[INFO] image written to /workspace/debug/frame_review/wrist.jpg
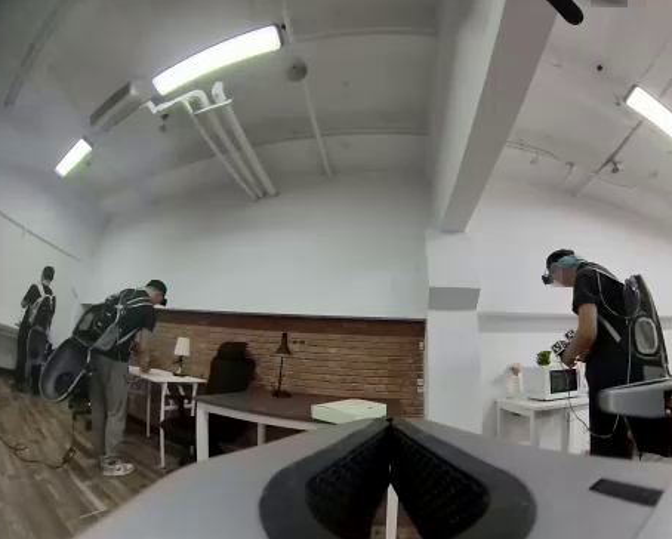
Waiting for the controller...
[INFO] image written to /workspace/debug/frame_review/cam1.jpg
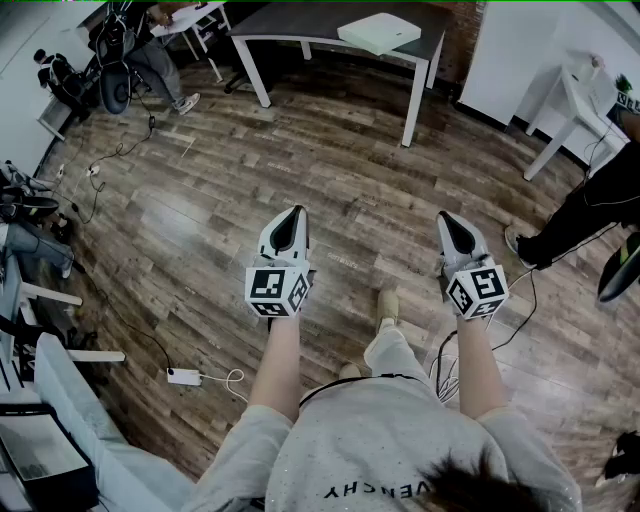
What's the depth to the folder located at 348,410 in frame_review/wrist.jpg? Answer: The camera is 0.88m from the folder located at 348,410 in frame_review/wrist.jpg.
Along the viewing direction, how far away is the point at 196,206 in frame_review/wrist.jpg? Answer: 2.91m from the camera.
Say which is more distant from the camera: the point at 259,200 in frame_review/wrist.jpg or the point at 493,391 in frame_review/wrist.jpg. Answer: The point at 259,200 in frame_review/wrist.jpg, by depth.
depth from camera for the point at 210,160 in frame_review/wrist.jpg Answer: It's about 2.57m away.
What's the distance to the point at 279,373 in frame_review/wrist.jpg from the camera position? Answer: Roughly 1.88m.
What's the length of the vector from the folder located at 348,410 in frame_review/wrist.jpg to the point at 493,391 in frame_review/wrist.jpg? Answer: roughly 1.39m
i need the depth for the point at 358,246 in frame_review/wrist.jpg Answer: Its depth is about 2.10m.
